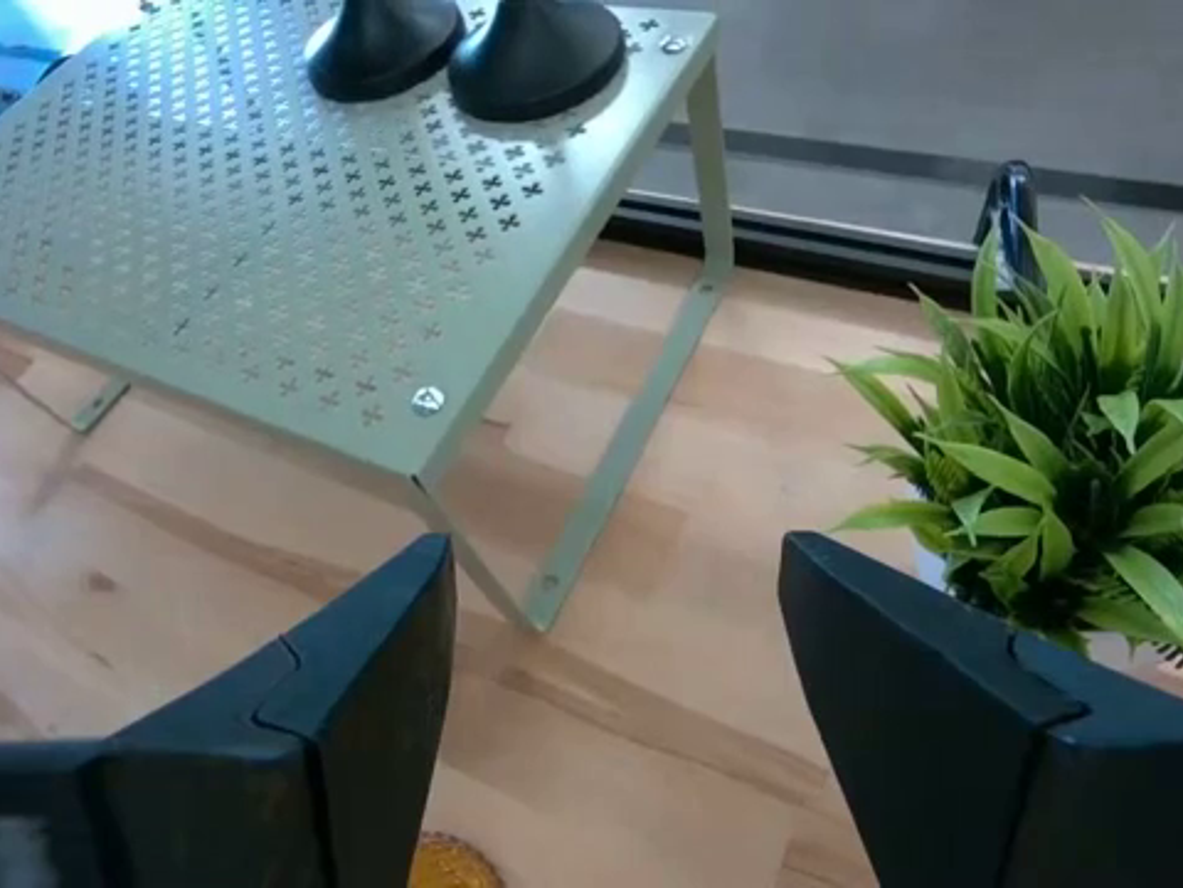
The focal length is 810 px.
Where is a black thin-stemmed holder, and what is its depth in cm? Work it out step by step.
Pixel: (540, 60)
Opposite edges: (452, 61), (624, 61)
Size in the image = 624 − 452 = 172 px
True size ≈ 6.4 cm
Depth = focal length × true size / size in the image = 810 × 6.4 / 172 = 30.1 cm
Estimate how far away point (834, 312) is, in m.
0.378
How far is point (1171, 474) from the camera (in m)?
0.172
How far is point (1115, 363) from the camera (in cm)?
18.1
